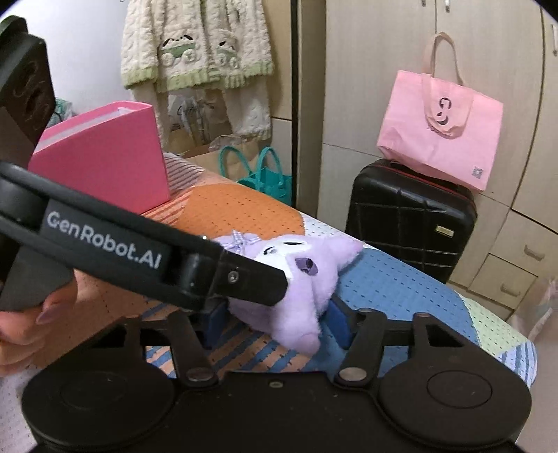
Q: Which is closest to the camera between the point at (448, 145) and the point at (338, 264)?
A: The point at (338, 264)
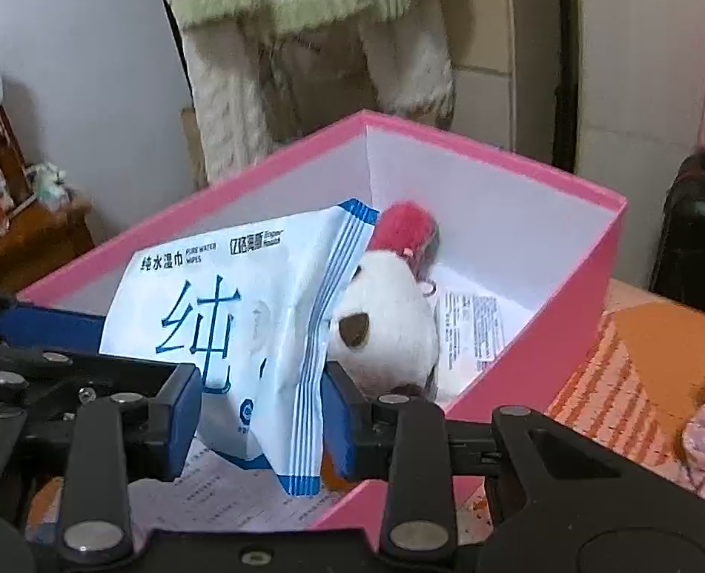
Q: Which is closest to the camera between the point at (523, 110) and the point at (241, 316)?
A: The point at (241, 316)
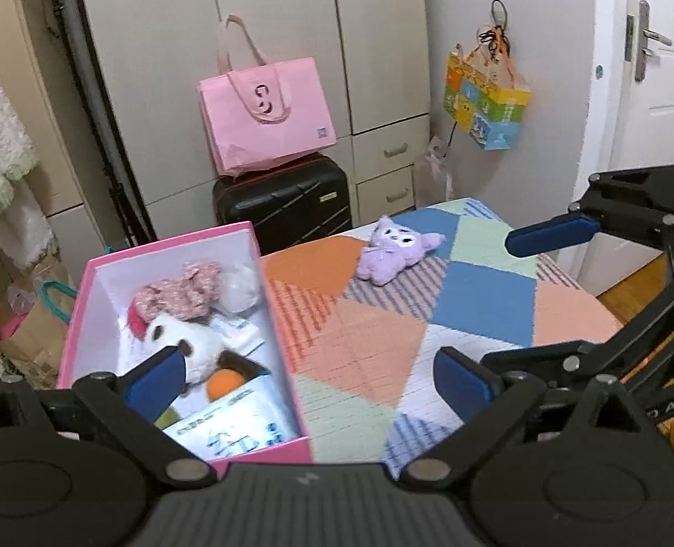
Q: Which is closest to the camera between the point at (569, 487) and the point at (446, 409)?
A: The point at (569, 487)
